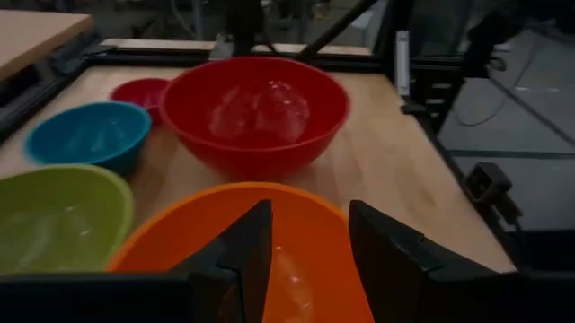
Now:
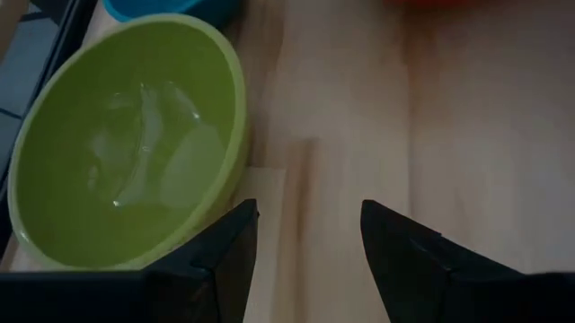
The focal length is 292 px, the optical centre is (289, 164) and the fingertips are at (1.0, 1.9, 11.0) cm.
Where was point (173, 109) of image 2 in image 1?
[65, 227]
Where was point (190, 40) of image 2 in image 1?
[97, 182]
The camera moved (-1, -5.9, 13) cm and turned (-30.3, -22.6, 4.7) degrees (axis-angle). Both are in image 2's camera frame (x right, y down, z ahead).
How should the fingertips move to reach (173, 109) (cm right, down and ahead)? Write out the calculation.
Same point in image 1: (65, 227)
Lens distortion: small, but the point shifts too little to triangulate reliably
Depth ≈ 25.3 cm
Right of the camera = (x − centre x) × depth / focal length = (173 − 289) × 25.3 / 292 = -10.1 cm
Down from the camera = (y − centre y) × depth / focal length = (109 − 164) × 25.3 / 292 = -4.8 cm
Offset = (right, down, depth) − fingertips = (-10.1, -4.8, 25.3) − (1.0, 1.9, 11.0) = (-11.1, -6.7, 14.3) cm
Between the fingers? no
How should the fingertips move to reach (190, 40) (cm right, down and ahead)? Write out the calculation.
Same point in image 1: (97, 182)
Lens distortion: small, but the point shifts too little to triangulate reliably
Depth ≈ 20.4 cm
Right of the camera ≈ -7.0 cm
Down from the camera ≈ -8.8 cm
Offset = (right, down, depth) − fingertips = (-7.0, -8.8, 20.4) − (1.0, 1.9, 11.0) = (-8.0, -10.7, 9.4) cm
Between the fingers? no
